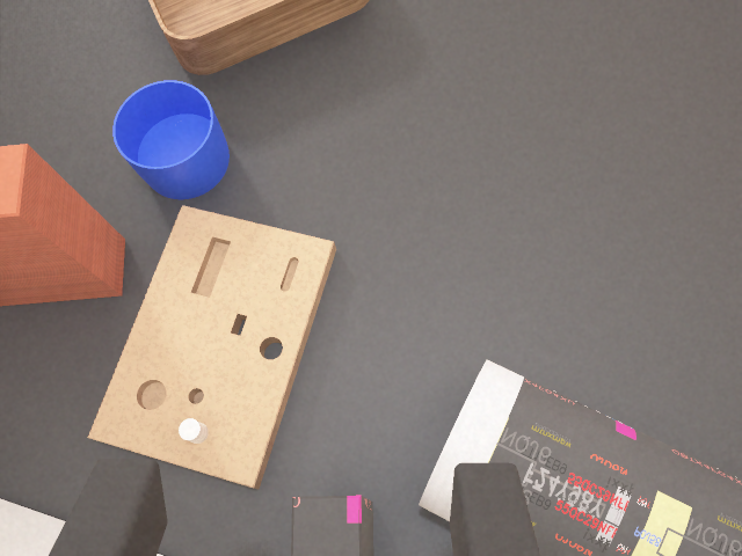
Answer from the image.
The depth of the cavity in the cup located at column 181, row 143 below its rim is 0.025 metres.
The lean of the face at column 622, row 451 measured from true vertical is 58°.
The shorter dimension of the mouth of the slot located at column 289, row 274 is 0.004 metres.
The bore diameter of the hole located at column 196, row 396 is 0.007 metres.
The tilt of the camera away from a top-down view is 20°.
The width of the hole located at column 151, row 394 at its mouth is 0.013 metres.
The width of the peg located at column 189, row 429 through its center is 0.009 metres.
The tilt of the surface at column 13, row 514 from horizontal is 0°.
